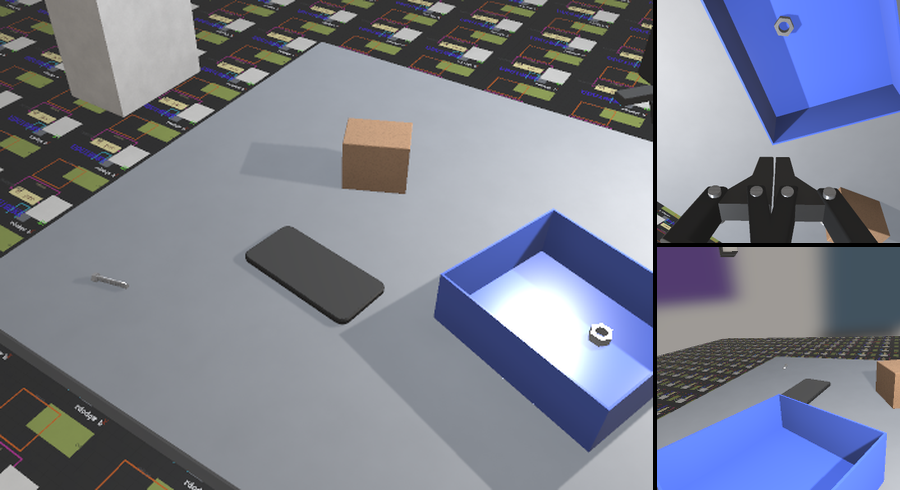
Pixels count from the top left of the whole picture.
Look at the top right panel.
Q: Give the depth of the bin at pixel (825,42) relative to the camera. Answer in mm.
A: 315 millimeters.
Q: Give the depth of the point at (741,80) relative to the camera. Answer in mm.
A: 284 millimeters.
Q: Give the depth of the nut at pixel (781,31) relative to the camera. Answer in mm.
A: 304 millimeters.
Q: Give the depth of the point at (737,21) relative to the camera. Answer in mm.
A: 307 millimeters.
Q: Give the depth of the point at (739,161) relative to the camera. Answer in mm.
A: 436 millimeters.
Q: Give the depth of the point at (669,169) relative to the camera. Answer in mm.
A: 455 millimeters.
